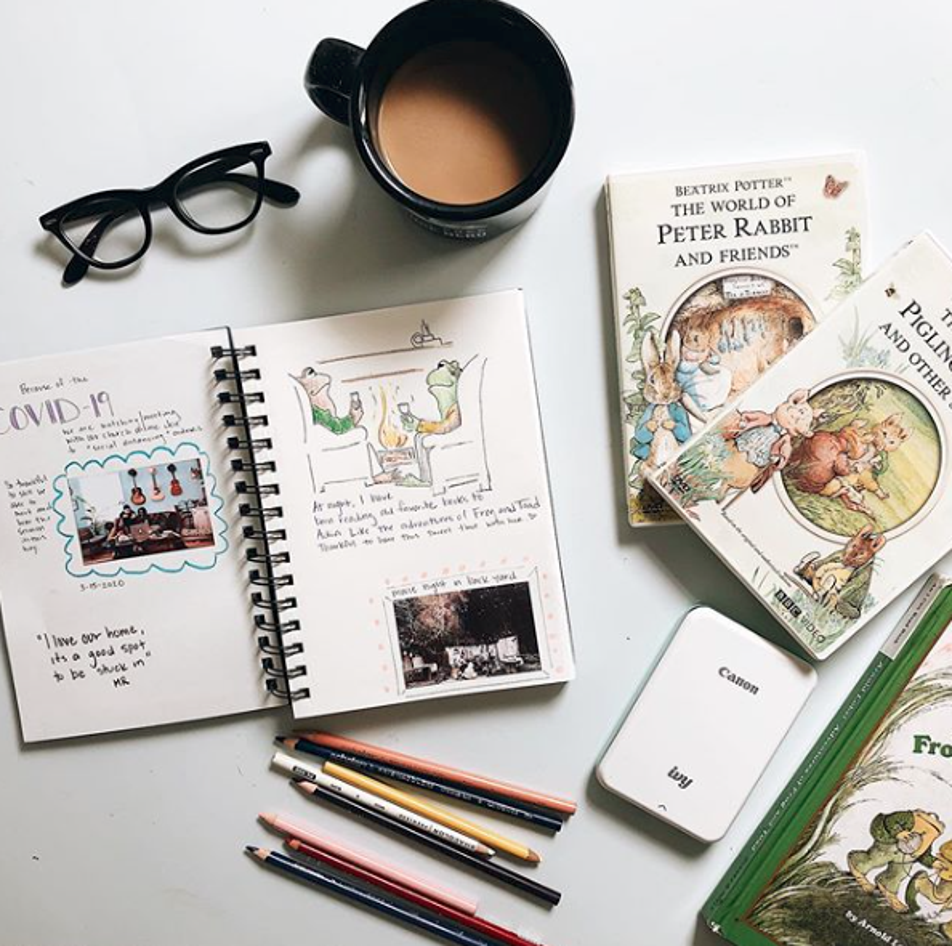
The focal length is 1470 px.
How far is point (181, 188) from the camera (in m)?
0.80
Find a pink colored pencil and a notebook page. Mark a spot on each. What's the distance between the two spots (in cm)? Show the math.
Pink colored pencil: pixel (439, 772), depth ≈ 82.3 cm
Notebook page: pixel (415, 504), depth ≈ 80.8 cm
Offset across the image ≈ 15.0 cm
Depth offset = 82.3 − 80.8 = 1.5 cm
Straight-line distance = √(offset across the image² + depth offset²) = √(15.0² + 1.5²) = 15.1 cm
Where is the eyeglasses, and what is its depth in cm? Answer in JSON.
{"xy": [185, 193], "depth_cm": 80.4}
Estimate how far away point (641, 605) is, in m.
0.82
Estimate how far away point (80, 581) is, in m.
0.83
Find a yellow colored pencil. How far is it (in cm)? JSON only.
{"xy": [431, 812], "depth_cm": 82.6}
